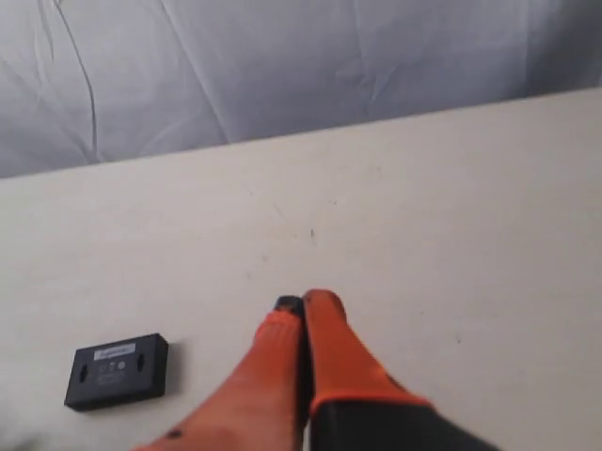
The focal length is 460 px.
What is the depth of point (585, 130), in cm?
53.9
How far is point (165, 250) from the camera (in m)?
0.549
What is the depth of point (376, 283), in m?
0.457
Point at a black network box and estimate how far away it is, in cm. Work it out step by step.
Pixel: (118, 371)
Endpoints: (110, 343), (122, 403)
Apparent span = √((122 − 110)² + (403 − 343)²) = 61 px
True span ≈ 5.7 cm
Distance = focal length × true span ÷ apparent span = 460 × 5.7 ÷ 61 = 43.0 cm
